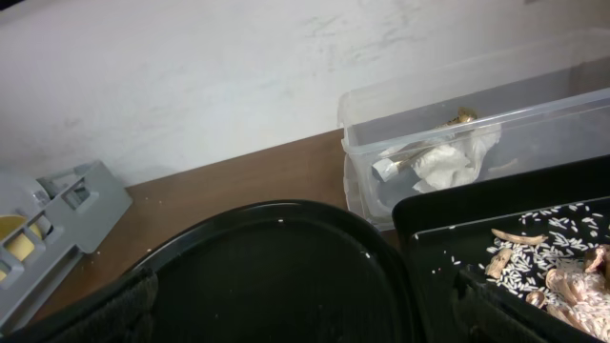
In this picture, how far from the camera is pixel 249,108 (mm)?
609 mm
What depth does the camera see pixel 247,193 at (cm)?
51.3 cm
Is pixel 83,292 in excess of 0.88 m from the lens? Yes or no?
no
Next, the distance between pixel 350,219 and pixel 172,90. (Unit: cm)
44.6 cm
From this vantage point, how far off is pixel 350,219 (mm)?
347 mm
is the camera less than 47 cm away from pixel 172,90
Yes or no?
no
